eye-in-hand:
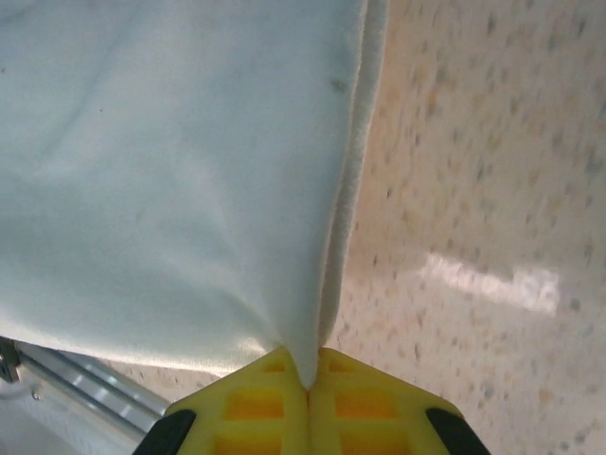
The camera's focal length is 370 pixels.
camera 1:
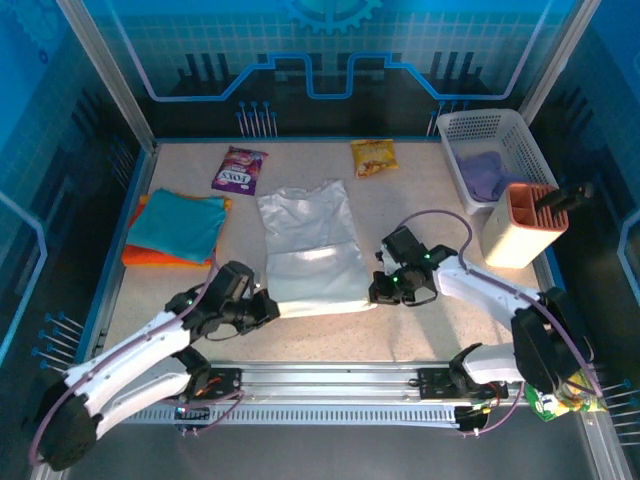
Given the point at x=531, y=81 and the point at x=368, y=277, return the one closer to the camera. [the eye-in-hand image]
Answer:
the point at x=531, y=81
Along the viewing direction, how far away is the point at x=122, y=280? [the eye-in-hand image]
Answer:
15.3 cm
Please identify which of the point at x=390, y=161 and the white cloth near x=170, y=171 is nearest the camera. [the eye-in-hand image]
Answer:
the point at x=390, y=161
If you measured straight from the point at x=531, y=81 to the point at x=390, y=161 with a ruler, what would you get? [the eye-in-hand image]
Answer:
4.2 cm
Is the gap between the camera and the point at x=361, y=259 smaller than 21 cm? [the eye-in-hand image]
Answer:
yes
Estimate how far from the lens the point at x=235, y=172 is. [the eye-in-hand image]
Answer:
13.0 cm
